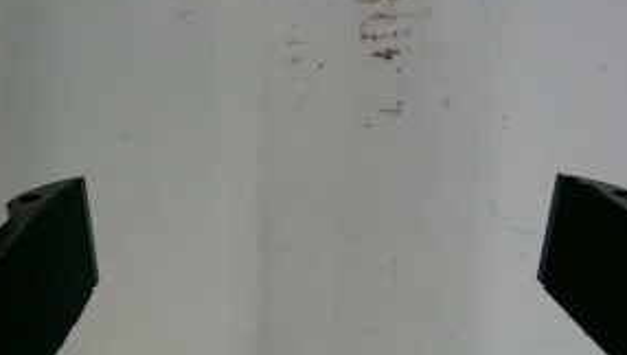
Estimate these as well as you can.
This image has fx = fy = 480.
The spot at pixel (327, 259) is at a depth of 293 mm.
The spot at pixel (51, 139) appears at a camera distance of 255 mm.
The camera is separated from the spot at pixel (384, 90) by 290 mm.
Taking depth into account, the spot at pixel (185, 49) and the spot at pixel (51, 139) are 91 mm apart.
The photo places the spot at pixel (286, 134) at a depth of 281 mm.
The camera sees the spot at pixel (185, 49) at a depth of 265 mm.
